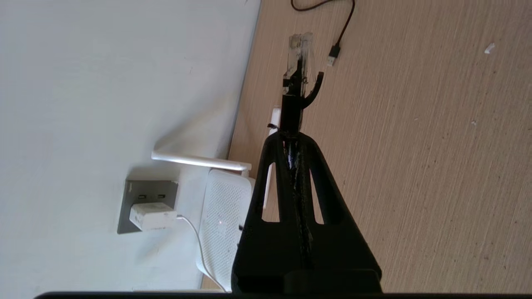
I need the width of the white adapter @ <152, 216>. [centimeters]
Roughly 4.3 cm
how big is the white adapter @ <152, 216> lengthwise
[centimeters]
Roughly 7.0 cm
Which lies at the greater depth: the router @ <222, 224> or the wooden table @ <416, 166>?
The router
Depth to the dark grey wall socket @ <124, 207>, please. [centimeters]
Roughly 41.2 cm
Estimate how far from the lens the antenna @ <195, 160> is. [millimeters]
Roughly 443 mm
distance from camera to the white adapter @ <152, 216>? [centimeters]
Roughly 40.2 cm
